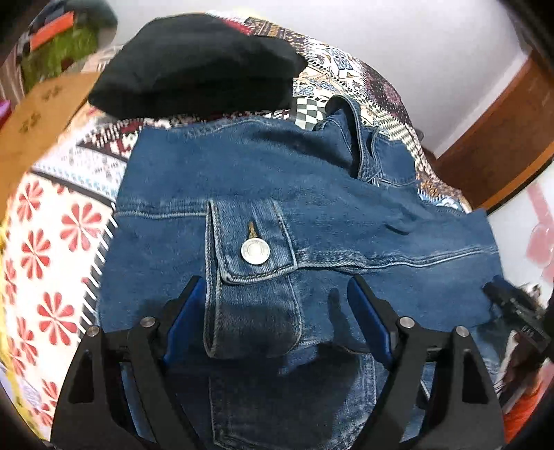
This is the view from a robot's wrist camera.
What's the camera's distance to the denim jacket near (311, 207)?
17.0 cm
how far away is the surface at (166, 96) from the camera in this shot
17.5 cm
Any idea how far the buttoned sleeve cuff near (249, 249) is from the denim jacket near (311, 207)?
6.9 cm
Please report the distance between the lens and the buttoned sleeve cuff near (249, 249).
12.4 cm
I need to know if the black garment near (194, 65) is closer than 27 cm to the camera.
Yes
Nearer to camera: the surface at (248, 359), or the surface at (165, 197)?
The surface at (248, 359)
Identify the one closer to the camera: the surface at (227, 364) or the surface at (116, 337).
The surface at (116, 337)
